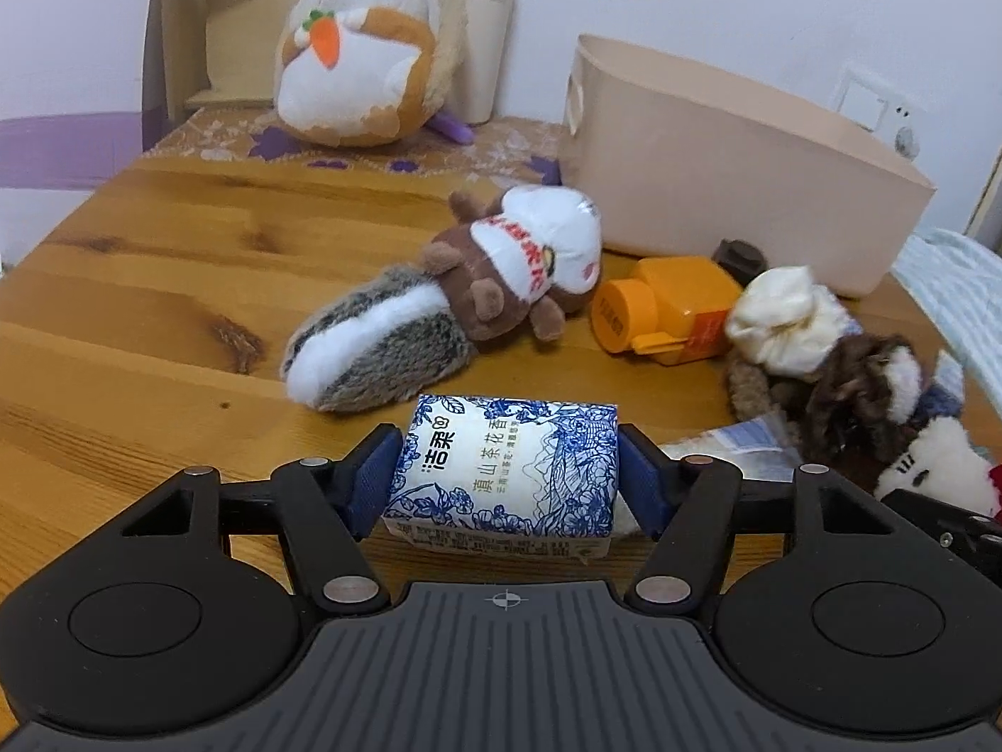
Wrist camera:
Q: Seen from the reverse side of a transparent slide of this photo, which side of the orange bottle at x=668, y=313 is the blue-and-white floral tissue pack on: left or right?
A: right
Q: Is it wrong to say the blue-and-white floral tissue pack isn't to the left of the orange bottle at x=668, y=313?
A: yes
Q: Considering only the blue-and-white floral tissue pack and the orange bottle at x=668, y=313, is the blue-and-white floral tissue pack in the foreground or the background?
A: the foreground
